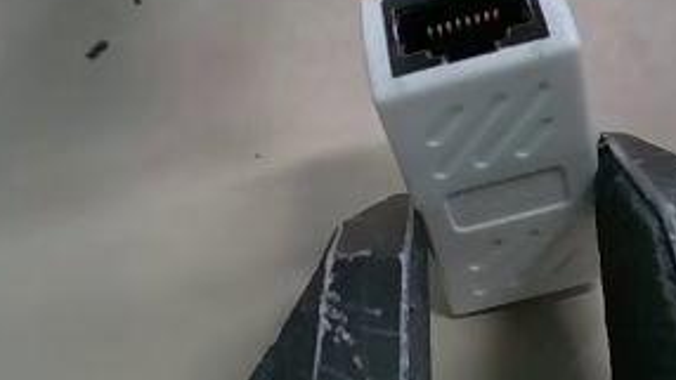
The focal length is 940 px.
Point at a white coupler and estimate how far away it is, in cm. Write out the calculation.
Location: (473, 142)
Edge pixels: (399, 160), (586, 110)
Size in the image = √((586 - 399)² + (160 - 110)²) = 194 px
True size ≈ 1.8 cm
Depth = focal length · true size / size in the image = 940 · 1.8 / 194 = 8.7 cm
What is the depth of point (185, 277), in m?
0.113
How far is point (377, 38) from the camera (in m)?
0.090
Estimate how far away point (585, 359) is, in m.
0.103
